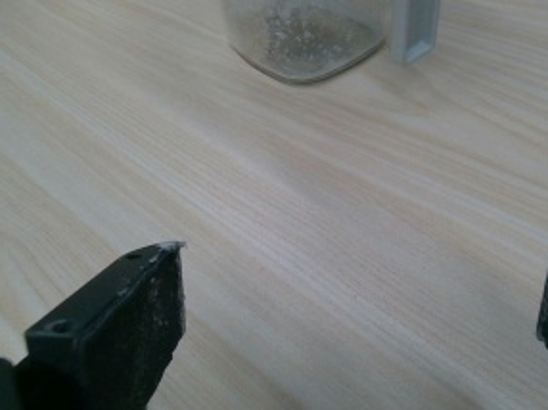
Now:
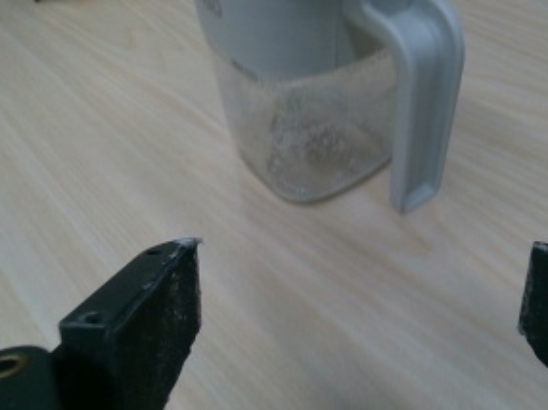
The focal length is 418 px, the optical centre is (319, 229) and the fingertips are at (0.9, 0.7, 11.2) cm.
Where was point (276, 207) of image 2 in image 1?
[280, 90]
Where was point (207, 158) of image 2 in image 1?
[204, 57]
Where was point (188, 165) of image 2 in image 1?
[187, 65]
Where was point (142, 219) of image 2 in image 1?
[149, 110]
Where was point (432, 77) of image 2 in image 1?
out of view
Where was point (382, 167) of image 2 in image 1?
[376, 51]
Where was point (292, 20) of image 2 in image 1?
out of view
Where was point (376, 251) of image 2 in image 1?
[381, 116]
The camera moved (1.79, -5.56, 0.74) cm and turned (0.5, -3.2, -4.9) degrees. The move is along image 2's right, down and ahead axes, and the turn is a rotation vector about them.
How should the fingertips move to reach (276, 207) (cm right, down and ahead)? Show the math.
In image 1: (280, 90)
Lens distortion: small
Corrected for the turn = (280, 90) rotated by (-0.5, 3.2, 4.9) degrees = (315, 93)
Parallax in y = 93 - 207 = -114 px
Pixels from centre = 93 - 229 = -136 px
Depth = (focal length * move down - pixels from centre * move ahead) / parallax = (418 * (-5.56) - (-136) * 0.74) / (-114) = (-2324.08 - (-100.64)) / (-114) = -2223.44 / (-114) = 19.5 cm
Right of the camera = (x - centre x) * depth / focal length = (276 - 319) * 19.5 / 418 = -2.0 cm
Down from the camera = (y - centre y) * depth / focal length = (207 - 229) * 19.5 / 418 = -1.0 cm
From the fingertips = (right, down, depth) - fingertips = (-2.0, -1.0, 19.5) - (0.9, 0.7, 11.2) = (-2.9, -1.7, 8.3) cm
Between the fingers? no
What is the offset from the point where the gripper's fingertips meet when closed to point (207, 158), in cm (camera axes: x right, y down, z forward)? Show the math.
In image 1: (204, 57)
Lens distortion: small
Corrected for the turn = (204, 57) rotated by (-0.5, 3.2, 4.9) degrees = (244, 55)
Parallax in y = 55 - 158 = -103 px
Pixels from centre = 55 - 229 = -174 px
Depth = (focal length * move down - pixels from centre * move ahead) / parallax = (418 * (-5.56) - (-174) * 0.74) / (-103) = (-2324.08 - (-128.76)) / (-103) = -2195.32 / (-103) = 21.3 cm
Right of the camera = (x - centre x) * depth / focal length = (207 - 319) * 21.3 / 418 = -5.7 cm
Down from the camera = (y - centre y) * depth / focal length = (158 - 229) * 21.3 / 418 = -3.6 cm
From the fingertips = (right, down, depth) - fingertips = (-5.7, -3.6, 21.3) - (0.9, 0.7, 11.2) = (-6.6, -4.3, 10.1) cm
Between the fingers? no
